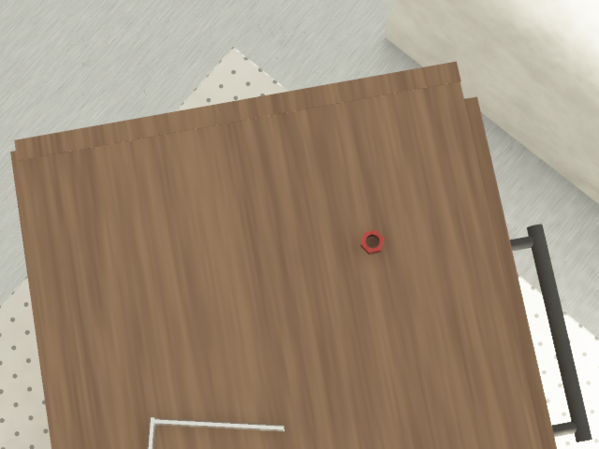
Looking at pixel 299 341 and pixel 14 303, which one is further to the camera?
pixel 14 303

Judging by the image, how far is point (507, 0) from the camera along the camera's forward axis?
142.5 centimetres

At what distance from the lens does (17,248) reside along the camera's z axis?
1.762 m

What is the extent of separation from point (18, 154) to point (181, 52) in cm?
111.9

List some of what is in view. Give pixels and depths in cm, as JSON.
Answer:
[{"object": "hex key", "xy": [206, 425], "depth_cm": 69.0}]

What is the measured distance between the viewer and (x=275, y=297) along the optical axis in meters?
0.709

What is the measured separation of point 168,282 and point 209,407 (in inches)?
3.15

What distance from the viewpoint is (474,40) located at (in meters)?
1.594

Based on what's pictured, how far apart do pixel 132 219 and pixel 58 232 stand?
46mm

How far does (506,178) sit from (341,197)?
1099 millimetres

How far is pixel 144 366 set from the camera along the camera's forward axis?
2.301 feet

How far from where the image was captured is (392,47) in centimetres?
182.5

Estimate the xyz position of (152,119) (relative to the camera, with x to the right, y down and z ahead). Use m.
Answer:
(-0.092, -0.066, 0.733)

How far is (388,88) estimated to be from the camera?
73.6cm

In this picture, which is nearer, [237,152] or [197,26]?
[237,152]

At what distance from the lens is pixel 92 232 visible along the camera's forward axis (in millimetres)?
718

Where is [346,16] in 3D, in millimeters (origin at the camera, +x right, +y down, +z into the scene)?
(74, -327, 1836)

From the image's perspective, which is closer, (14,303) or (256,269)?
(256,269)
